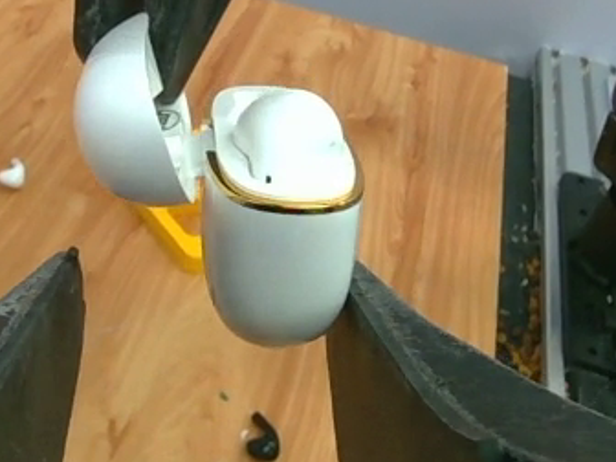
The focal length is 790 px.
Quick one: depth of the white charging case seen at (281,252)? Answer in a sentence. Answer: Its depth is about 11.4 cm.
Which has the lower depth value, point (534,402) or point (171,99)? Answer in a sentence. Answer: The closer one is point (534,402).
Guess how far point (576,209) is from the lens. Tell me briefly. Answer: Approximately 64.4 cm.
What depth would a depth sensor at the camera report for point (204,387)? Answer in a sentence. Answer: The camera is 46.2 cm from point (204,387).
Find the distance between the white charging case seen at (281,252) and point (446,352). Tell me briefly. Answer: About 2.6 cm.
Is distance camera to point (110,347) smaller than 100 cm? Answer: Yes.
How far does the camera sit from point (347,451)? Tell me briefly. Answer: 12.7 cm from the camera.
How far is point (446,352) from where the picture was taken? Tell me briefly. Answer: Roughly 10.3 cm.
